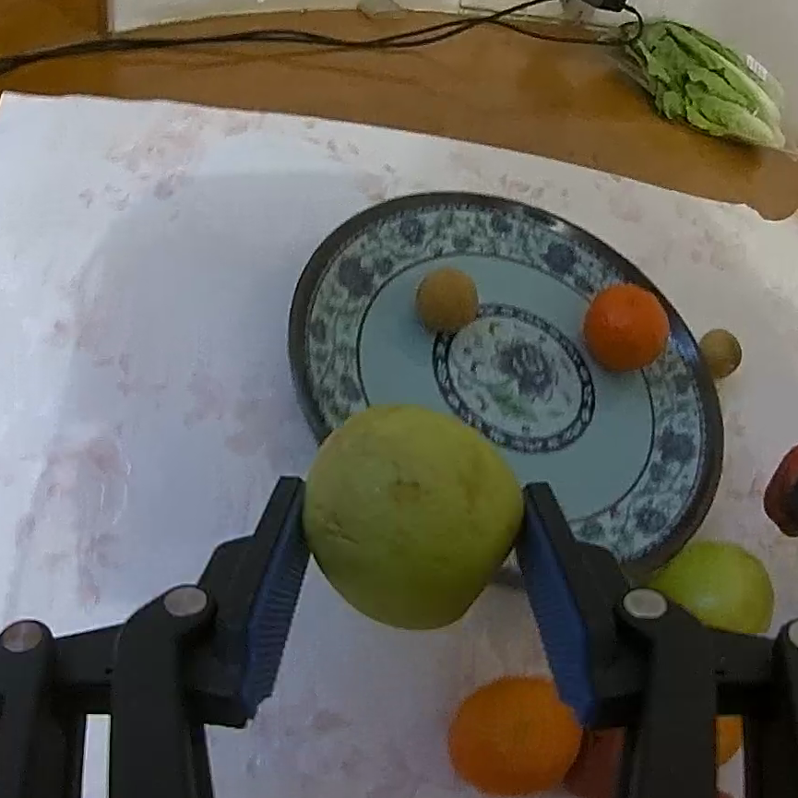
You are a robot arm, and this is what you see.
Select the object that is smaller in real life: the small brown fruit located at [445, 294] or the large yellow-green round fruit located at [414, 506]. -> the small brown fruit
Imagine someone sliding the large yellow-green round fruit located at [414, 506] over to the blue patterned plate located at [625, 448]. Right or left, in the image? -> right
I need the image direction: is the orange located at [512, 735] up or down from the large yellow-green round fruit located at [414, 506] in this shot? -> down
